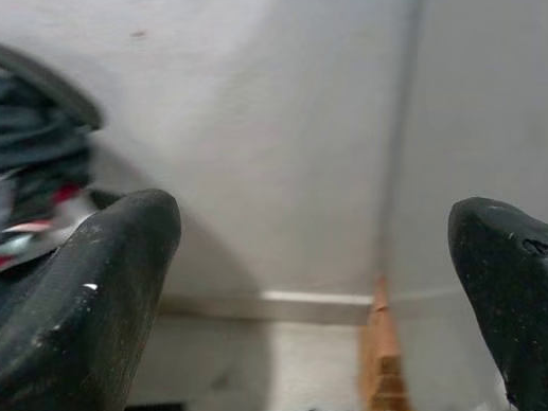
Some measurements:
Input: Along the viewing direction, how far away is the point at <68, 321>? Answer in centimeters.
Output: 5.7
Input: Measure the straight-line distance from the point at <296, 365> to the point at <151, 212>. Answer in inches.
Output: 35.3
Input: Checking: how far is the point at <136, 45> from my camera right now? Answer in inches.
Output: 25.3
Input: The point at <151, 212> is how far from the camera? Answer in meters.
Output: 0.087
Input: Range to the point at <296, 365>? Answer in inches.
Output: 36.0
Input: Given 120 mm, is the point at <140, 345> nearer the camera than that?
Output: Yes
